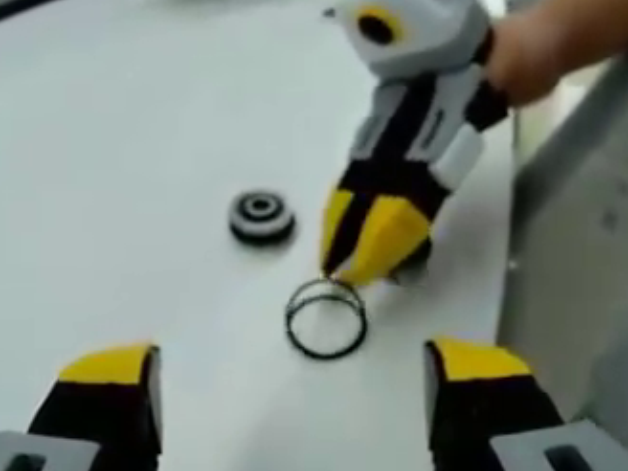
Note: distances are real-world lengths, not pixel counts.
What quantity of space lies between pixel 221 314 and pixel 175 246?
2.54 inches

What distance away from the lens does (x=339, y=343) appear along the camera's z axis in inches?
8.56

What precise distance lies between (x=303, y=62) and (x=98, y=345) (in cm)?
42.9

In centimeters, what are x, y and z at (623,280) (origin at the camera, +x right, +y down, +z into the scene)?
(22.4, 4.5, 23.4)

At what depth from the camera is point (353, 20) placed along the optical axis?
0.664 ft

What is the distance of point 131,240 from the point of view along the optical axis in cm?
25.9

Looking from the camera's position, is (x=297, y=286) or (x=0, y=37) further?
(x=0, y=37)

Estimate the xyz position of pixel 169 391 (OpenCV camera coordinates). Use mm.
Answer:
(-71, 82, 188)

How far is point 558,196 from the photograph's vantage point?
31.6 cm

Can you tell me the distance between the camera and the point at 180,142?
1.140 ft

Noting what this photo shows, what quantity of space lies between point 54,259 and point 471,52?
0.959 ft

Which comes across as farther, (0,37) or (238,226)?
(0,37)

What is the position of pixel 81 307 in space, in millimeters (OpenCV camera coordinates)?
(-138, 49, 216)

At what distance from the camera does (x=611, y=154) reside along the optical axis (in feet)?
0.873

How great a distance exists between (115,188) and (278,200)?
0.448 feet

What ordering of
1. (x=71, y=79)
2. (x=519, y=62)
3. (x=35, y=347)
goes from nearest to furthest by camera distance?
1. (x=35, y=347)
2. (x=519, y=62)
3. (x=71, y=79)

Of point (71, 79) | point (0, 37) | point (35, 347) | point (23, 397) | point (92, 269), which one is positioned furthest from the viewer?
point (0, 37)

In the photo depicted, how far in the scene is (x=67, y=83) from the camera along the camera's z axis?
1.432 ft

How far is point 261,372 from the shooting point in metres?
0.202

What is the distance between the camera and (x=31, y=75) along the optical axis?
45.9 centimetres

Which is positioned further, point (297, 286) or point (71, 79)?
point (71, 79)

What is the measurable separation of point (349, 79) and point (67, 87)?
0.365 m

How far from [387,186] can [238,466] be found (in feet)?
0.525
